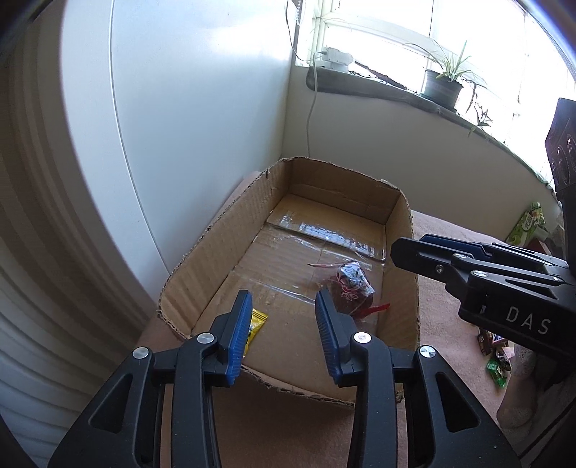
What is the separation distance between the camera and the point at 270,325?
18.0 cm

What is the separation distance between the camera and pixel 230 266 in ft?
0.70

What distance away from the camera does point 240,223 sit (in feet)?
0.71

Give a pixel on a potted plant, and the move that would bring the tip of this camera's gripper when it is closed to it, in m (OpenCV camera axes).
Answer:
(440,84), offset (0.515, -0.541, 0.320)

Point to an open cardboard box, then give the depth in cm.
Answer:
(223,252), 19.5 cm

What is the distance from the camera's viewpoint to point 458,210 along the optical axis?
2.249ft

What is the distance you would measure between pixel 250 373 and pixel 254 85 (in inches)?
15.59

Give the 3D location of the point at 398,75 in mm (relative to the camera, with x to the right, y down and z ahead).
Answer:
(670, -957, 901)

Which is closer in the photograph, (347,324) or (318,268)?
(347,324)

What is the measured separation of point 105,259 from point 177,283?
6.2cm

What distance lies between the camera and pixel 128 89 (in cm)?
9.2

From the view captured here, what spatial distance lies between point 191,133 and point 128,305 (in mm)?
187

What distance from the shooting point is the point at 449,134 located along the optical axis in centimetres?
52.2

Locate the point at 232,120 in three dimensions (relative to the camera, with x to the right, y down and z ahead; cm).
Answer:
(-7.3, -17.1, 27.9)

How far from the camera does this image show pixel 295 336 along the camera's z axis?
17.5 centimetres

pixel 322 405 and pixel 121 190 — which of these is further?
pixel 322 405

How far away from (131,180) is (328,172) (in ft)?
0.79

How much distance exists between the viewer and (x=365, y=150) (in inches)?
25.26

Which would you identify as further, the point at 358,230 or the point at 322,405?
the point at 358,230

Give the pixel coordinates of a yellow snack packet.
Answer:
[256, 324]
